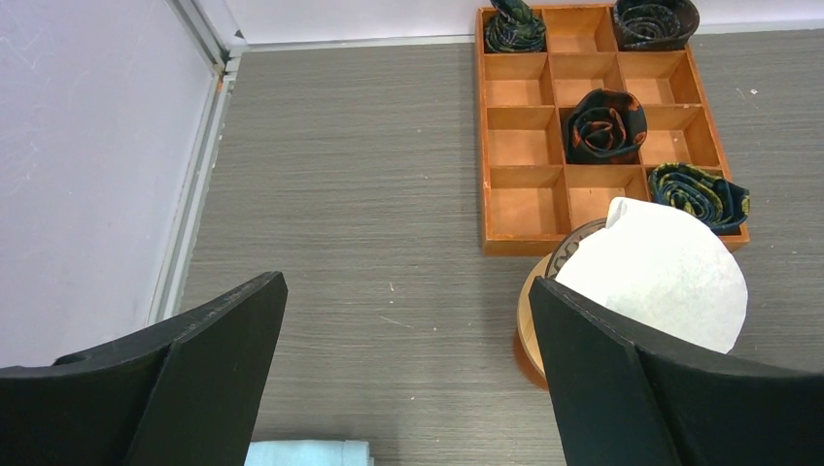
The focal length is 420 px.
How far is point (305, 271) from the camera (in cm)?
48.3
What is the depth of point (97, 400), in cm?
6.1
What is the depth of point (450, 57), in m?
0.60
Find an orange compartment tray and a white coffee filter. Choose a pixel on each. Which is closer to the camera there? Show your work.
Orange compartment tray: at (515, 146), depth ≈ 52.6 cm
White coffee filter: at (661, 277), depth ≈ 23.7 cm
Depths: 23.7 < 52.6
Closer to the camera: white coffee filter
